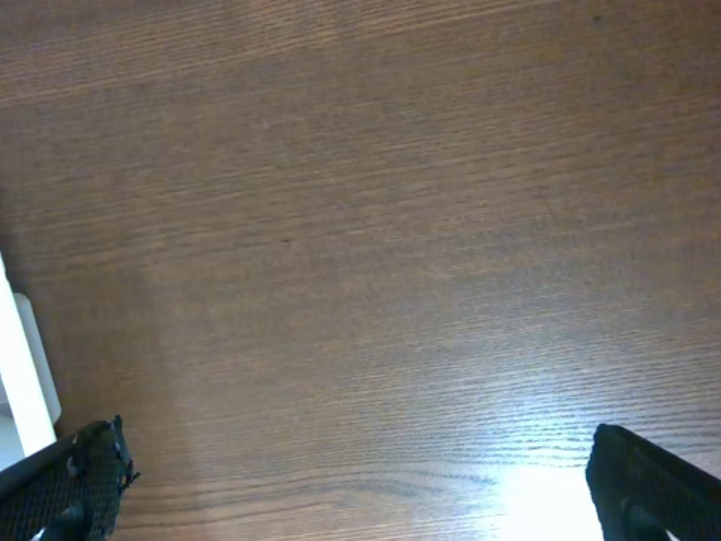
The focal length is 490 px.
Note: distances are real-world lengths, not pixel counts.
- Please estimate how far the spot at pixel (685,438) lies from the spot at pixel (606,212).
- 0.148 m
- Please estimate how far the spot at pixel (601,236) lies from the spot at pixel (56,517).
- 0.290 m
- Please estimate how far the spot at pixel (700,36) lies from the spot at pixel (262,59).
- 0.249 m
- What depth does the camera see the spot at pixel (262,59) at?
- 0.284 m
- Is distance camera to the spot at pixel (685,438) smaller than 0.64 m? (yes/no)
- Yes
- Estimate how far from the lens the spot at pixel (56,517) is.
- 0.075 m
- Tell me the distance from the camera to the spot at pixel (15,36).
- 0.287 m
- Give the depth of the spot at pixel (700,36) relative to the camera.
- 0.273 m
